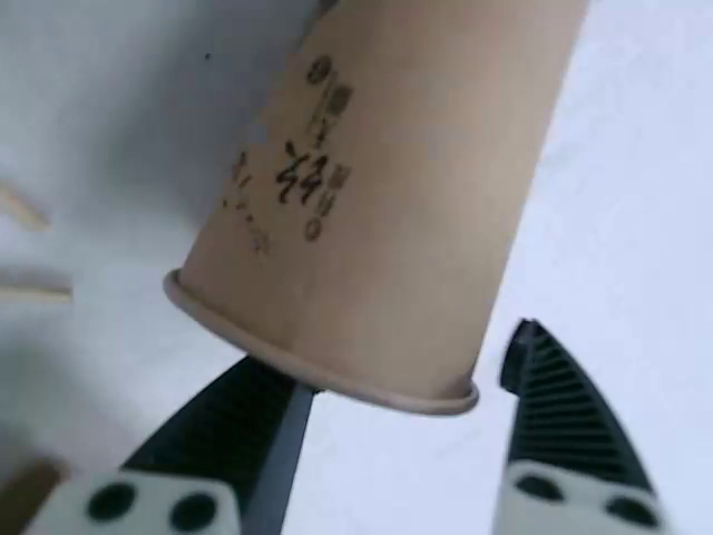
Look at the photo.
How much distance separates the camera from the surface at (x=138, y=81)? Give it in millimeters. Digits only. 124
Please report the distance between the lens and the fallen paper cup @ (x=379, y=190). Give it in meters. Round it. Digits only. 0.09
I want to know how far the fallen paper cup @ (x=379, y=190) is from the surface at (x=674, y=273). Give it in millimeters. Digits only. 170
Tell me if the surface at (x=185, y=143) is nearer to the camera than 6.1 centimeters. no
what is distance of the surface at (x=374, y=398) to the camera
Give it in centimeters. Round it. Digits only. 9
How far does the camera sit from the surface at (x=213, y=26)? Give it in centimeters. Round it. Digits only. 13
